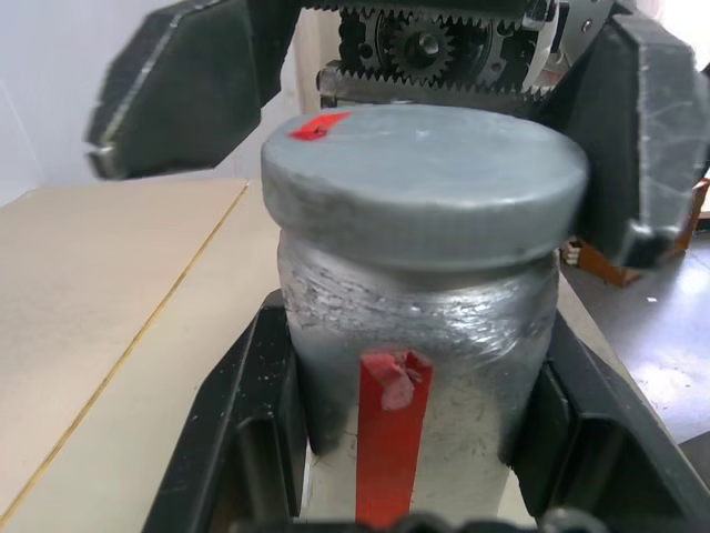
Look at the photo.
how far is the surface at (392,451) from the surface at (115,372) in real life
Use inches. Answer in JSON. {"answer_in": 13.0}
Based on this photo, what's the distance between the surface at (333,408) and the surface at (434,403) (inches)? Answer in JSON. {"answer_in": 0.6}
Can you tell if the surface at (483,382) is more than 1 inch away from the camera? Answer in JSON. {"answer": true}
